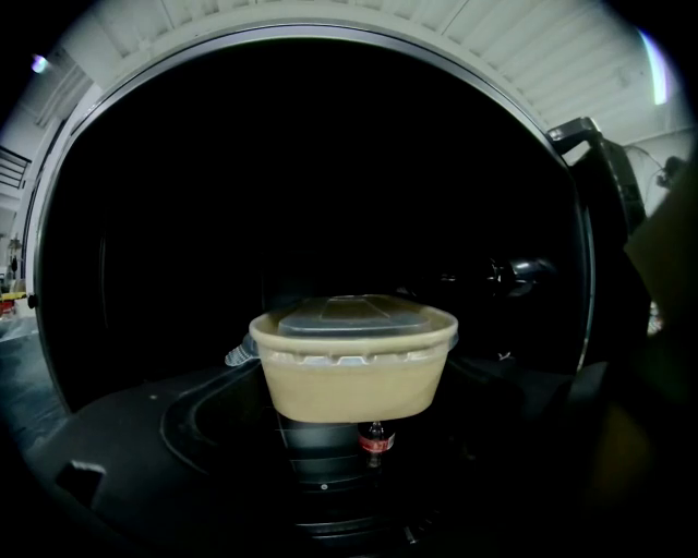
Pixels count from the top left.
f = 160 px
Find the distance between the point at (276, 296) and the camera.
approx. 12.1 in
